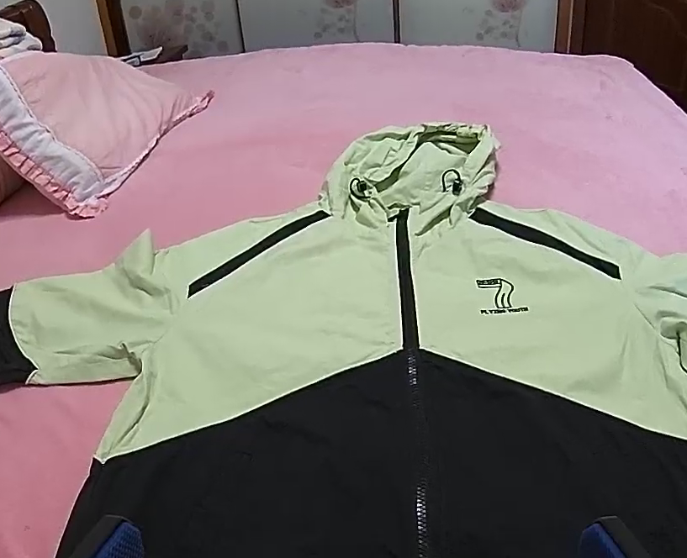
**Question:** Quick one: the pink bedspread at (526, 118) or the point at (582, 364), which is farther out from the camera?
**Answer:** The pink bedspread at (526, 118).

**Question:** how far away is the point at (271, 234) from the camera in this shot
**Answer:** ~64.3cm.

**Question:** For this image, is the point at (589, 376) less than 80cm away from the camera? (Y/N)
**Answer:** Y.

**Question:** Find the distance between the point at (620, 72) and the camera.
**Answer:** ~127.7cm.

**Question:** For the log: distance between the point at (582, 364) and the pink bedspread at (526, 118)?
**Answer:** ~67.6cm.

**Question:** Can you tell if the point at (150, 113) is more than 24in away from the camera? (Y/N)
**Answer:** Y.

